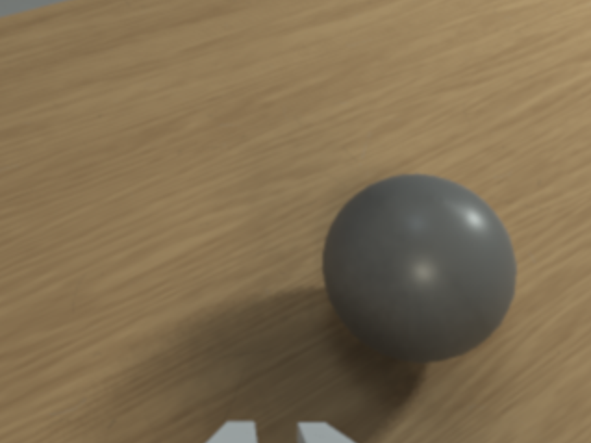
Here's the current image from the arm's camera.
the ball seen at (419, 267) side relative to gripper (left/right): right
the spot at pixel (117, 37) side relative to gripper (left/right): left
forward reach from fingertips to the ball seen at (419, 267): 0.091 m
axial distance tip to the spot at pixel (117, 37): 0.326 m
